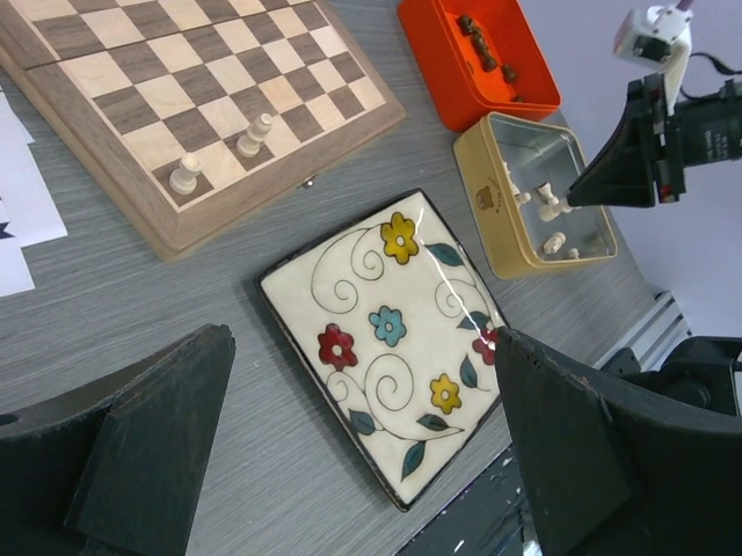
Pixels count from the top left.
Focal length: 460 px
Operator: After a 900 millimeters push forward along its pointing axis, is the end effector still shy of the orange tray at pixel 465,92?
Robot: No.
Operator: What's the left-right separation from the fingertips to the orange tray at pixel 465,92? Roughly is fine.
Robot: 111 millimeters to the right.
